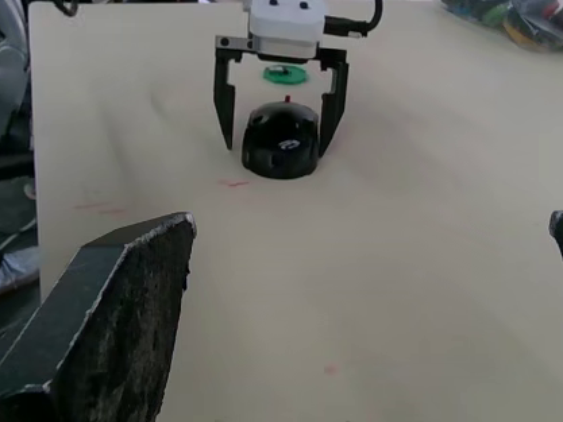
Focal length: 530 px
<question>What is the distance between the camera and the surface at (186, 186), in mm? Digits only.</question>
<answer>382</answer>
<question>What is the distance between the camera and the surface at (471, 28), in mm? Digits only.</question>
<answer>788</answer>
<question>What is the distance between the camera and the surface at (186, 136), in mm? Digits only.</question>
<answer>442</answer>
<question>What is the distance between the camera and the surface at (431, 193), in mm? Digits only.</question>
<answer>391</answer>
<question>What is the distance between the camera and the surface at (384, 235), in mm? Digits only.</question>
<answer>345</answer>
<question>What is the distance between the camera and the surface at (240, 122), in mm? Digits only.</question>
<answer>472</answer>
